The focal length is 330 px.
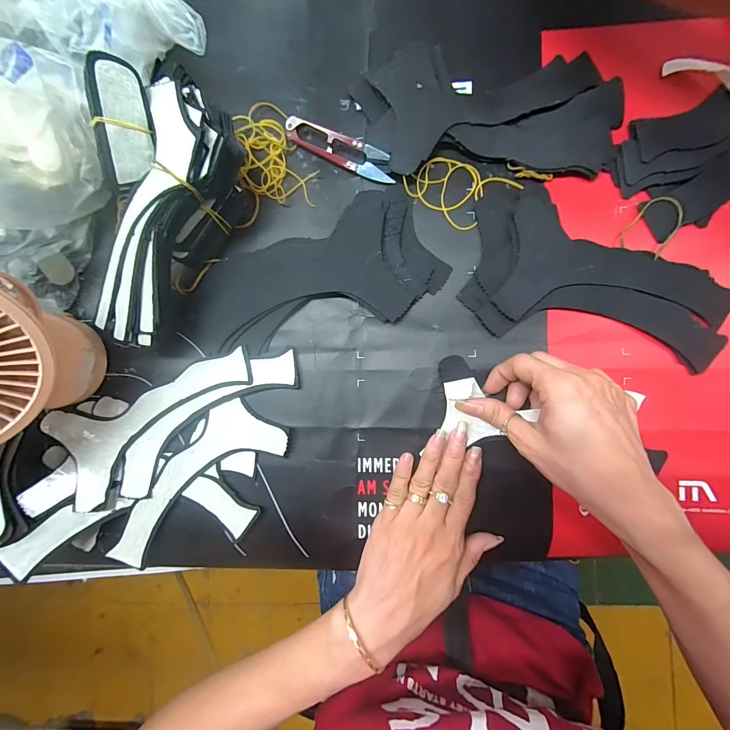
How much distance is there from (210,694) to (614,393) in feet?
1.22

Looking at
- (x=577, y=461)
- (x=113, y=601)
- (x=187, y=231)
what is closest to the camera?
(x=577, y=461)

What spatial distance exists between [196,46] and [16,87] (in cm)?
12.0

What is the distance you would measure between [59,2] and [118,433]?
314 mm

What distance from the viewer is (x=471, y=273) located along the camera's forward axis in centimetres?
27.7

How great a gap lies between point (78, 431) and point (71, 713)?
55.77 inches

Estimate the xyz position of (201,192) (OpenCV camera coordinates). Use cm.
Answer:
(-12.0, -12.6, 23.9)

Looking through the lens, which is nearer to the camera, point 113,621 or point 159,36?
point 159,36

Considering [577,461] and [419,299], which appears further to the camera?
[419,299]

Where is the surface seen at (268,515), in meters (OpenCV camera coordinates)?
(-0.086, 0.133, 0.289)

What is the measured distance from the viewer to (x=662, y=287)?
0.26 m

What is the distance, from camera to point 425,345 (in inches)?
11.06

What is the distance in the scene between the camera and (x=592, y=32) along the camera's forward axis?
0.27 m

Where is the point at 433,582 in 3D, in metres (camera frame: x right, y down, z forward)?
(0.051, 0.161, 0.242)

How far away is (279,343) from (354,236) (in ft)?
0.37

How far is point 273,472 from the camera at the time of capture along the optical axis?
0.940 feet

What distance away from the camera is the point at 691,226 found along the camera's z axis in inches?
10.31

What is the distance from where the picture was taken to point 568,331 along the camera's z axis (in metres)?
0.27

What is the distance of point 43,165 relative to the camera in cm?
24.4

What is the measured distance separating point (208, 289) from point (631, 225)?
359 millimetres

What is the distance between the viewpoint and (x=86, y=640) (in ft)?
3.31

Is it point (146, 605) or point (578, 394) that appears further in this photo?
point (146, 605)

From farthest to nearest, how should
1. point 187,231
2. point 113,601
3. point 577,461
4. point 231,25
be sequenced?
point 113,601
point 231,25
point 187,231
point 577,461
